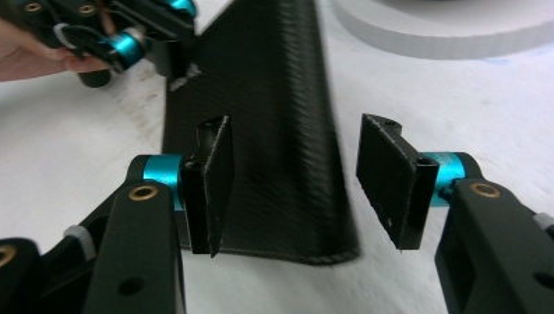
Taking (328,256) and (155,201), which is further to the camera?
(328,256)

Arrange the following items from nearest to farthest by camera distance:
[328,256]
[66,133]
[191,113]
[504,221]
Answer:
[504,221] < [328,256] < [191,113] < [66,133]

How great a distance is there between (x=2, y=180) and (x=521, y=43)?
0.349 m

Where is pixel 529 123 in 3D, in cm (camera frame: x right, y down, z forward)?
(11.3, -1.5, 13.7)

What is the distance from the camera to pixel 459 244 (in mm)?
69

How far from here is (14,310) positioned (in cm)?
4.9

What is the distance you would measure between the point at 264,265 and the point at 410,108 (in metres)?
0.108

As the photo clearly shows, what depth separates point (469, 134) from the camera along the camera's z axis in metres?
0.142

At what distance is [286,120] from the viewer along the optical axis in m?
0.110

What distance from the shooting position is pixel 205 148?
8.2 cm

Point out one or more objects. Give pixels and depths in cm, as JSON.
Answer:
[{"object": "wallet", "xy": [270, 73], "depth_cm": 11.4}]

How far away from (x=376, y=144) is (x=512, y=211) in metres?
0.039

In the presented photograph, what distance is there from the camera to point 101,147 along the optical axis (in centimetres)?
21.3

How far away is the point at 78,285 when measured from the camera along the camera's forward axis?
0.061 meters

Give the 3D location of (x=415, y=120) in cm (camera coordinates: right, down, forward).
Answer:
(7.0, -1.8, 15.4)

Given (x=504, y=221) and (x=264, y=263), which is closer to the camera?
(x=504, y=221)

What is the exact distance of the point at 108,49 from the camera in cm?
13.5

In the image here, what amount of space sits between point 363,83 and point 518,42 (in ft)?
0.253
